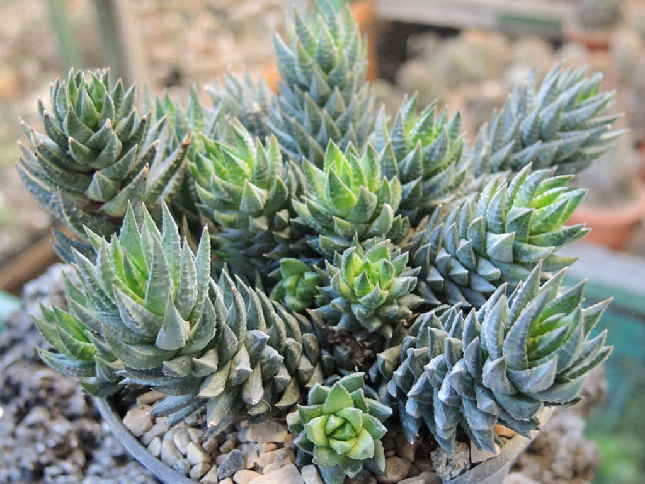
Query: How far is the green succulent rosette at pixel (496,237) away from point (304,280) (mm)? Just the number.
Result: 82
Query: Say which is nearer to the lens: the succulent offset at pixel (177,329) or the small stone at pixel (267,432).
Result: succulent offset
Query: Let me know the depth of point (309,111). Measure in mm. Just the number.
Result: 446
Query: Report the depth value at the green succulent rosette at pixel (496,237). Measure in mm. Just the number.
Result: 375
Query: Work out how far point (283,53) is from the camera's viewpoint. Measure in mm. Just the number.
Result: 454
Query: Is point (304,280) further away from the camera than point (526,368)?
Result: Yep
